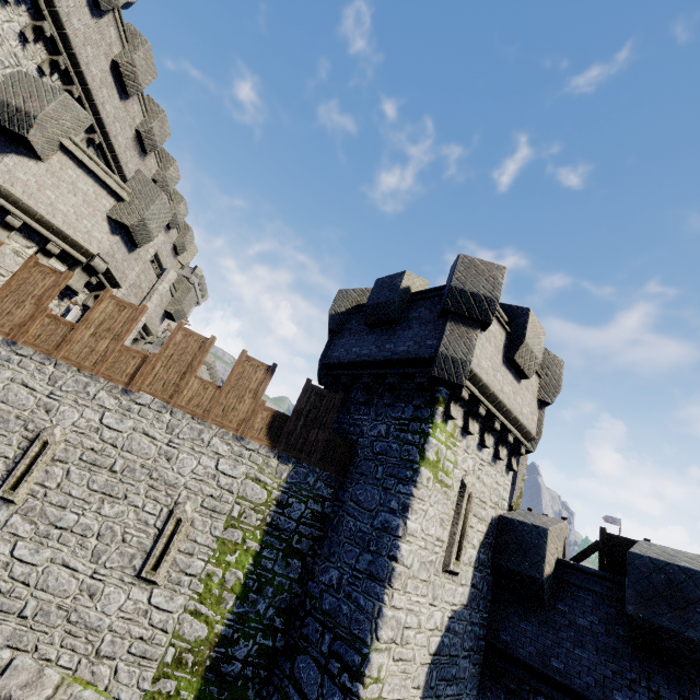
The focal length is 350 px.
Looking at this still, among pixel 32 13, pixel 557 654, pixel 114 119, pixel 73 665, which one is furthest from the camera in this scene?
pixel 114 119

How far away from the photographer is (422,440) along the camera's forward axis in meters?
8.59

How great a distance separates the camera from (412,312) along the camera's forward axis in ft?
35.2

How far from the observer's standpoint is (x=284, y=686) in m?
7.57

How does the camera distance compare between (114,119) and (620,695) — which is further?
(114,119)

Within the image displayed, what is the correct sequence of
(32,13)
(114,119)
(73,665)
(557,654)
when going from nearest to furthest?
(73,665)
(557,654)
(32,13)
(114,119)

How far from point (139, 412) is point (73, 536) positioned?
2879mm

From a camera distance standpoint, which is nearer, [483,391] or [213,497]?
[213,497]

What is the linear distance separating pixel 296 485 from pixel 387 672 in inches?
168

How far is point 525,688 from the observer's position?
8875mm

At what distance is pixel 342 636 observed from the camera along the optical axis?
732 cm

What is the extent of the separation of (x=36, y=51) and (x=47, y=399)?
1159 centimetres

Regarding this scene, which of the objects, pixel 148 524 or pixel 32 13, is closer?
pixel 148 524

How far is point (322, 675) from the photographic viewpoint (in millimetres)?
7168

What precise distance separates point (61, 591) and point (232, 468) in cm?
403

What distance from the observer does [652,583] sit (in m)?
7.55

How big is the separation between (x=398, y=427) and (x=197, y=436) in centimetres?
525

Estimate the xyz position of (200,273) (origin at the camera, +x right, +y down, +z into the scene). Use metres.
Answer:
(-27.46, -13.98, 64.38)

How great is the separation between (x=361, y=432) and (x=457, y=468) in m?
2.76

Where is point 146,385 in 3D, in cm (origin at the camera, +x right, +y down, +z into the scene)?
(-530, 92, 909)

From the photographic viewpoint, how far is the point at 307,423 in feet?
32.4

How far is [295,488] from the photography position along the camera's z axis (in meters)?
9.27

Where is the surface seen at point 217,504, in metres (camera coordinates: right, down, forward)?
(-3.29, 3.83, 8.67)
